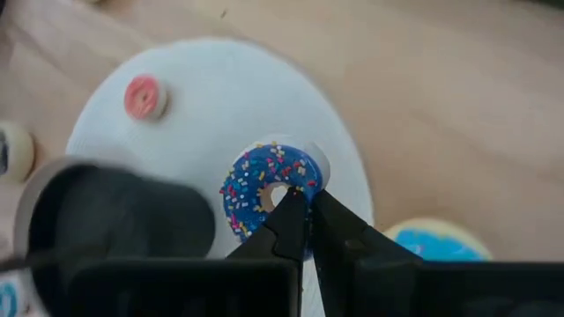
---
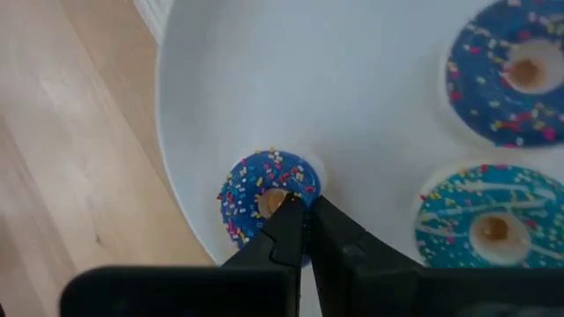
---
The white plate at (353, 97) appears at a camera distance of 11.8 centimeters.
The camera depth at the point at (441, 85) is 10.6 centimeters.
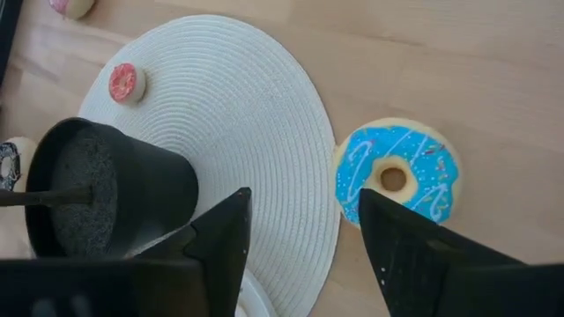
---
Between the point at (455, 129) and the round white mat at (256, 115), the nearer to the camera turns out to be the point at (455, 129).
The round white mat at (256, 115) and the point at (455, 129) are 16.0 centimeters apart.
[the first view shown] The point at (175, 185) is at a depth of 24.2 centimeters.
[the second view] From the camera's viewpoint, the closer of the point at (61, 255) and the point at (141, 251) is the point at (141, 251).
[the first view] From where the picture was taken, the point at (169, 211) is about 20.6 centimeters away.
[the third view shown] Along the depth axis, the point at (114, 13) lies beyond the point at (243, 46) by 9.7 centimeters.
